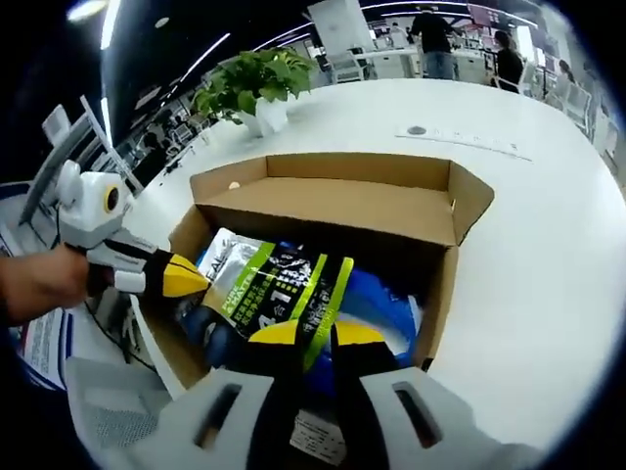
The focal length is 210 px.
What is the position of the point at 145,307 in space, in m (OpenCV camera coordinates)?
(-0.190, 0.086, 0.163)

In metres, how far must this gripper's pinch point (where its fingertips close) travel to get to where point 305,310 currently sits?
0.017

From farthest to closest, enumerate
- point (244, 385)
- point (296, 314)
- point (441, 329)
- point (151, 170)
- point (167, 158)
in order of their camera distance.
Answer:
1. point (167, 158)
2. point (151, 170)
3. point (296, 314)
4. point (441, 329)
5. point (244, 385)

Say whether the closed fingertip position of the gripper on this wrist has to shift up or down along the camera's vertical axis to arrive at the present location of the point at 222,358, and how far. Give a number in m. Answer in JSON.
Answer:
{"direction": "down", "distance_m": 0.044}

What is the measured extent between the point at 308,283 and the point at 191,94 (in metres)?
7.262

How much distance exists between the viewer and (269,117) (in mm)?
569

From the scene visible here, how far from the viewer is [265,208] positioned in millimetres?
188

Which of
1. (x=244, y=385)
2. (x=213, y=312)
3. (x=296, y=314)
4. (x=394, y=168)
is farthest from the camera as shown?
(x=394, y=168)

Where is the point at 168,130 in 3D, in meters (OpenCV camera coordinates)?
(-4.297, -2.989, 4.452)

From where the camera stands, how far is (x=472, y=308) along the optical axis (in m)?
0.136

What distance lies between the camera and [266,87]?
0.450m

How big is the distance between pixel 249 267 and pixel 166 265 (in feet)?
0.283

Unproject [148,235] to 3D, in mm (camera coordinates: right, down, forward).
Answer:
(-536, 13, 510)

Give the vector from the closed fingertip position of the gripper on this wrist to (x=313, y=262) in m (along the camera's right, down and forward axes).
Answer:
(-0.011, -0.033, 0.020)

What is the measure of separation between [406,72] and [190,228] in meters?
3.309

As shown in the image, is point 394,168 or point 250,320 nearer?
point 250,320

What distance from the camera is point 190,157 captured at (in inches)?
37.21

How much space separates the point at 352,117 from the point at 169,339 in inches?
22.97

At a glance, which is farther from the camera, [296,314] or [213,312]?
[213,312]

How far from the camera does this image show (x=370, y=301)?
0.134 meters

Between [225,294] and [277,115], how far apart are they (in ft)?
1.993

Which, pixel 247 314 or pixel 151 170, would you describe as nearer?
pixel 247 314

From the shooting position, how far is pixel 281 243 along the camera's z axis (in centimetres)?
17.5

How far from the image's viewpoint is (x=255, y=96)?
18.43 inches

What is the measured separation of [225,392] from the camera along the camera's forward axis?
0.155 feet

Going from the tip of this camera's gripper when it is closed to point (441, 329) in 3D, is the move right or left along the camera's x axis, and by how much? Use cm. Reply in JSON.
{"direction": "right", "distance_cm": 4.7}

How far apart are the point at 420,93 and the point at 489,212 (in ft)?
1.753
